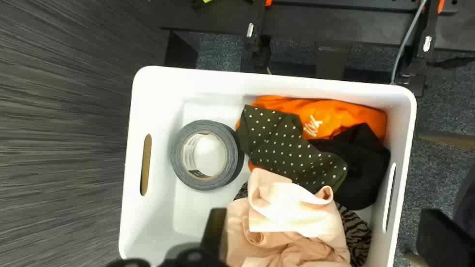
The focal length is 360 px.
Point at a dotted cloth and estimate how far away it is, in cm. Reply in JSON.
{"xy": [273, 144], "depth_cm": 56.3}
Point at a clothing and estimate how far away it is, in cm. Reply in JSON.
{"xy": [356, 144], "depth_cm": 53.6}
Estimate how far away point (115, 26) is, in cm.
82.3
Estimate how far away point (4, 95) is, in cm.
58.7
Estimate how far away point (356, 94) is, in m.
0.486
